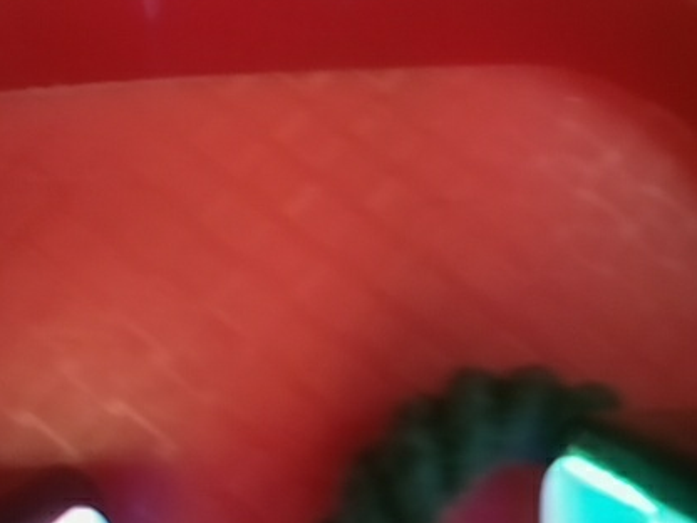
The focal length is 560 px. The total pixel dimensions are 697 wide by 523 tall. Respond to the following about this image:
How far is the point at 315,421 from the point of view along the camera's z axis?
72 millimetres

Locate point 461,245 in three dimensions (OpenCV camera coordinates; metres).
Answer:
(0.016, -0.002, 0.080)

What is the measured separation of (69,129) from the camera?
3.06 inches

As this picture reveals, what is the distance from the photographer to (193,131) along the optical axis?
0.261 feet

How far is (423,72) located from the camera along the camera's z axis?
0.086 metres

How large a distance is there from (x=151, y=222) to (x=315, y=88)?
1.22 inches

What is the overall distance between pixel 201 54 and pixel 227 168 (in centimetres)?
1.7

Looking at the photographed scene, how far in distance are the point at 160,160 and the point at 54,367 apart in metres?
0.032

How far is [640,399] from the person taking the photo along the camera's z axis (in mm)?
77

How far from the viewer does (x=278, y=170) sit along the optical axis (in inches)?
3.14

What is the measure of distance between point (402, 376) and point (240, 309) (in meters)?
0.024

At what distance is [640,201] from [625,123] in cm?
1.3

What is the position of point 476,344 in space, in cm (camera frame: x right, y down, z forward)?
(1.8, 1.1, 7.7)

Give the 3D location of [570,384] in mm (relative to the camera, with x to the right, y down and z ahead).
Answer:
(31, 17, 77)

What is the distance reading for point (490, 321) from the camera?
78mm

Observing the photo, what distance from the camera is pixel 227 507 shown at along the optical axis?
68 mm

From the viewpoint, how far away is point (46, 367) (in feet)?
0.228

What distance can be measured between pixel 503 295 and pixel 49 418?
0.064 meters
